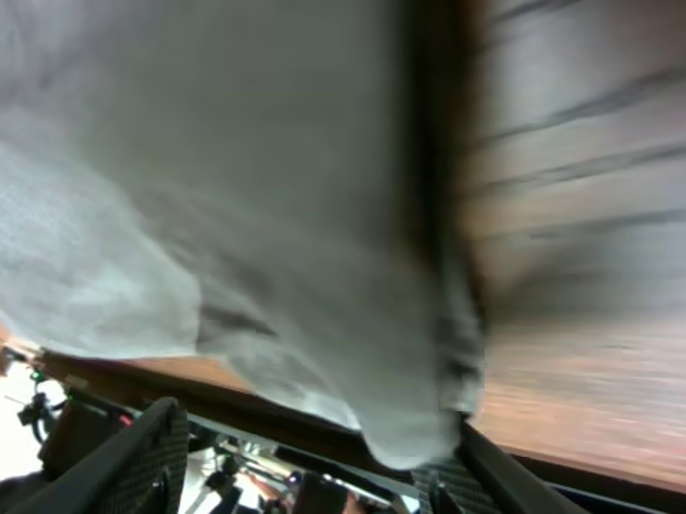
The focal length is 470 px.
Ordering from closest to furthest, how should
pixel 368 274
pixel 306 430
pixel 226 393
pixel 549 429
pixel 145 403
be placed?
pixel 368 274 → pixel 549 429 → pixel 306 430 → pixel 226 393 → pixel 145 403

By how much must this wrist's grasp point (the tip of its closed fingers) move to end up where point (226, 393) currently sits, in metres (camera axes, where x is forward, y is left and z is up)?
(0.165, 0.057, -0.043)

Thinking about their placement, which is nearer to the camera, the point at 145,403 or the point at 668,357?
the point at 668,357

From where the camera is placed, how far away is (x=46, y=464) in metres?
0.336

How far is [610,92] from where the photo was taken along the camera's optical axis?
0.128 feet

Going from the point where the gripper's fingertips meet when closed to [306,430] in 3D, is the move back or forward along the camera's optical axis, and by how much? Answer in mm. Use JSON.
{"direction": "forward", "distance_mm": 123}

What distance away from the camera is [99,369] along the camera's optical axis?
0.348m

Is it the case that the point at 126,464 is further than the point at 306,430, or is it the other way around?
the point at 306,430

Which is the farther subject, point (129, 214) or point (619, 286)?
point (129, 214)

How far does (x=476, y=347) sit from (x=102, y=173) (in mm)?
73

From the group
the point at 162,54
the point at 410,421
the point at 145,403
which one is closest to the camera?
the point at 162,54

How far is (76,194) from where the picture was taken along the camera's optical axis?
0.086 m

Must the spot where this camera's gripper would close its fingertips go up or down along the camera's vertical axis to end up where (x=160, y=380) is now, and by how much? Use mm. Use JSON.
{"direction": "down", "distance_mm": 49}

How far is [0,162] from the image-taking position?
0.088 meters

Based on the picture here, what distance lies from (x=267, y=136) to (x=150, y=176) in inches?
1.02

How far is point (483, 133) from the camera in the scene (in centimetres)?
4.7

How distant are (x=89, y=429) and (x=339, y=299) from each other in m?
0.371

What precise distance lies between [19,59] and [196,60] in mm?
30

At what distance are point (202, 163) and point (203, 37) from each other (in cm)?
2.0

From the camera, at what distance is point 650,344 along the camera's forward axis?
7.1 cm

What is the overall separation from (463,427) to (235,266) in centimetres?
4.8

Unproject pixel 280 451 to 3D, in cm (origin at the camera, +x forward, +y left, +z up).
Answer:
(23.2, 3.2, -9.9)

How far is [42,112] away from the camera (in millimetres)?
67

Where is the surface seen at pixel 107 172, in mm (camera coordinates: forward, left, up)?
(73, 39, 14)

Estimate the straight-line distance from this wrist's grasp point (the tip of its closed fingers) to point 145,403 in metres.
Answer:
0.259

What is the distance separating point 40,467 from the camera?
1.109ft

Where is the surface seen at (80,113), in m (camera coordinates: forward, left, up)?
(0.063, 0.038, 0.021)
